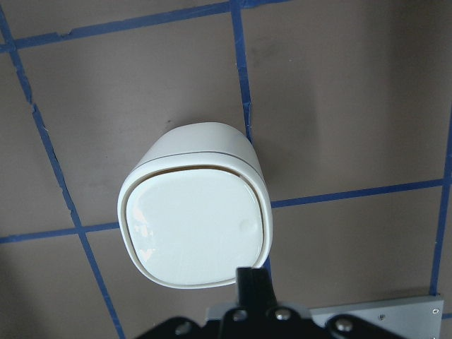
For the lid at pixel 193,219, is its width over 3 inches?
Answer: Yes
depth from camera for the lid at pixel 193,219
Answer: Seen from the camera, the lid at pixel 193,219 lies at a depth of 0.273 meters.
